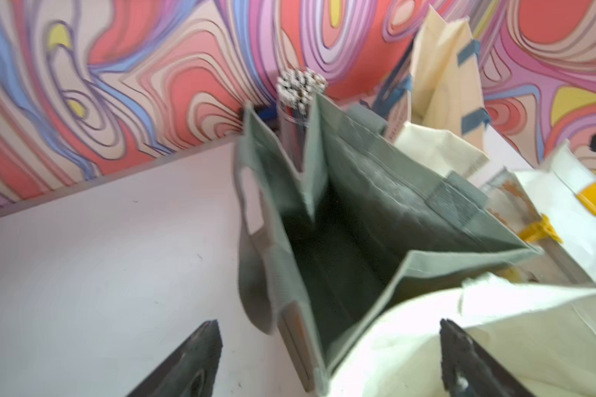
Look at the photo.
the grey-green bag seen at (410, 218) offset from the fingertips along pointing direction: 178 millimeters
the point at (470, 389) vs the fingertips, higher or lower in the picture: lower
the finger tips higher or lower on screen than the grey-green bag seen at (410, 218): lower
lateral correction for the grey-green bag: right by 92 millimeters
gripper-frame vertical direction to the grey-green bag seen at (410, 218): down
